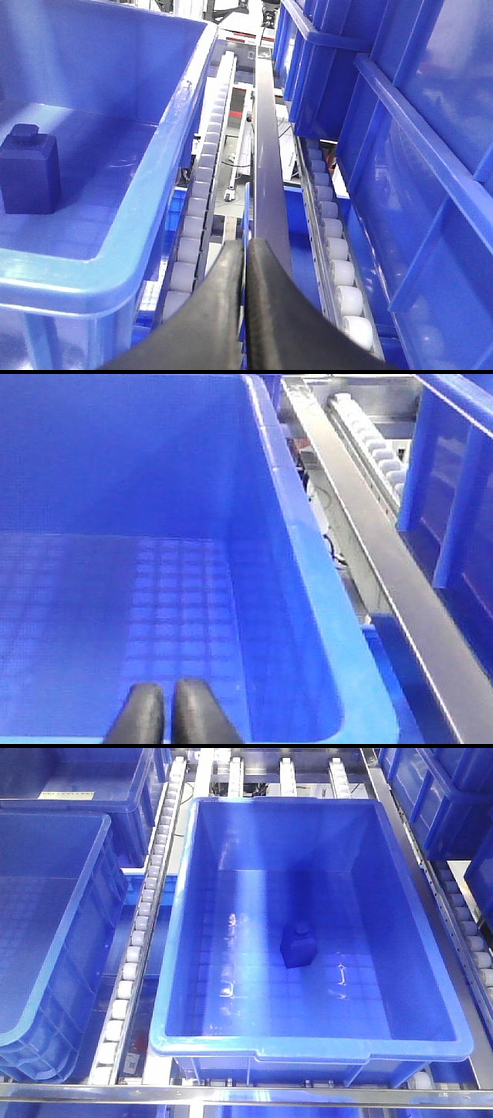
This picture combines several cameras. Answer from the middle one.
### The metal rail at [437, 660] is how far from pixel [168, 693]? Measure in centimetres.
31.3 centimetres

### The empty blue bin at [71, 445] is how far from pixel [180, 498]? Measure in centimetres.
10.8 centimetres

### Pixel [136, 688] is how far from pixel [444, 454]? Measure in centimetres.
47.3 centimetres

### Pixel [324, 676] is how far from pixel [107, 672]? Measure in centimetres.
24.1 centimetres

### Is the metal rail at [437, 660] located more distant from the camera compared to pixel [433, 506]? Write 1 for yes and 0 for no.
0

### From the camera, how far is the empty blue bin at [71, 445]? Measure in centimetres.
53.2 centimetres

